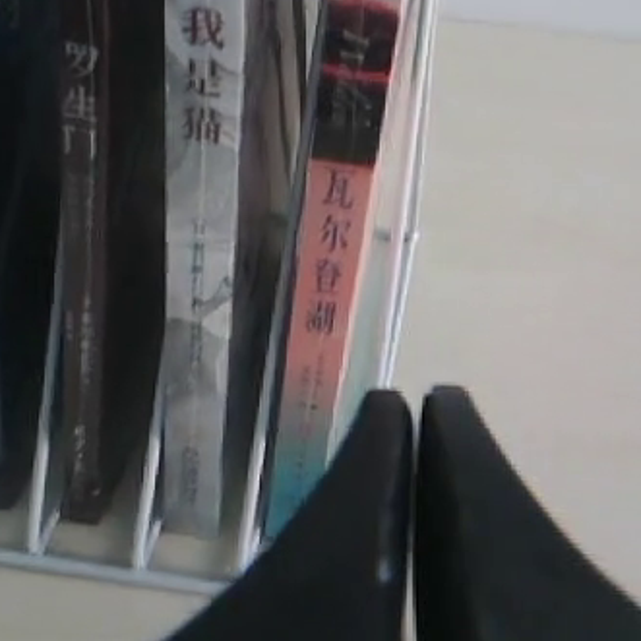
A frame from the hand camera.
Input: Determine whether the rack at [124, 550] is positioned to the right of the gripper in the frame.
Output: No.
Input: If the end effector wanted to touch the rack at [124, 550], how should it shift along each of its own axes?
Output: 9.6 cm to the left, 14.6 cm down and 15.7 cm forward.
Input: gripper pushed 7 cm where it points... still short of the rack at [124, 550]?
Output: Yes.
